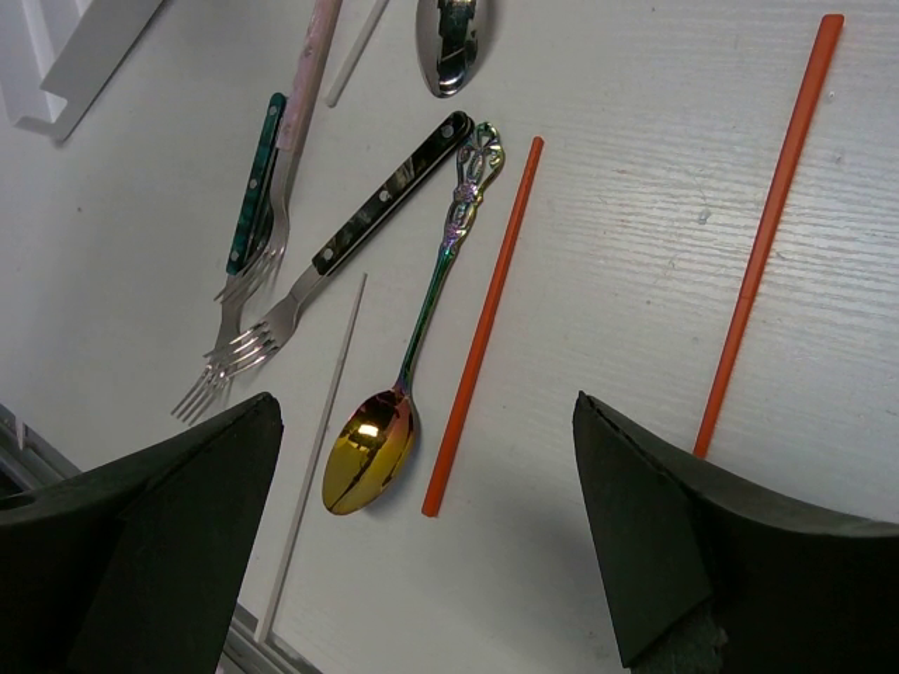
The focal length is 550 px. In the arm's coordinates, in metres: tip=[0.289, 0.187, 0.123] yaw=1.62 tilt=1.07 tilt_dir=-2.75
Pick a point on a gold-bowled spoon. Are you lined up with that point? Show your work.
Gold-bowled spoon: at (375, 441)
Going straight down, the gripper lands at: (565, 401)
Error right in the image: about -0.087 m
Error up in the image: about -0.021 m
Image right, in the arm's axes = (cos(yaw), sin(yaw)) = (cos(1.62), sin(1.62)) = (-0.049, 0.999)
Image up, in the arm's axes = (-sin(yaw), cos(yaw)) = (-0.999, -0.049)
Move = error right * image right + error up * image up = -0.087 * (-0.049, 0.999) + (-0.021) * (-0.999, -0.049) = (0.025, -0.086) m
New position = tip + move = (0.289, 0.187) + (0.025, -0.086) = (0.314, 0.101) m
Distance to move = sqrt(0.025^2 + (-0.086)^2) = 0.090 m
Lined up (within 0.02 m)? 0.090 >= 0.02, so no
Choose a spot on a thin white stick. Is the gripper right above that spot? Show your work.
Thin white stick: at (263, 628)
Going straight down, the gripper lands at: (565, 401)
Error right in the image: about -0.192 m
Error up in the image: about -0.141 m
Image right, in the arm's axes = (cos(yaw), sin(yaw)) = (cos(1.62), sin(1.62)) = (-0.049, 0.999)
Image up, in the arm's axes = (-sin(yaw), cos(yaw)) = (-0.999, -0.049)
Move = error right * image right + error up * image up = -0.192 * (-0.049, 0.999) + (-0.141) * (-0.999, -0.049) = (0.150, -0.185) m
New position = tip + move = (0.289, 0.187) + (0.150, -0.185) = (0.439, 0.002) m
Distance to move = sqrt(0.150^2 + (-0.185)^2) = 0.238 m
Lined up (within 0.02 m)? 0.238 >= 0.02, so no
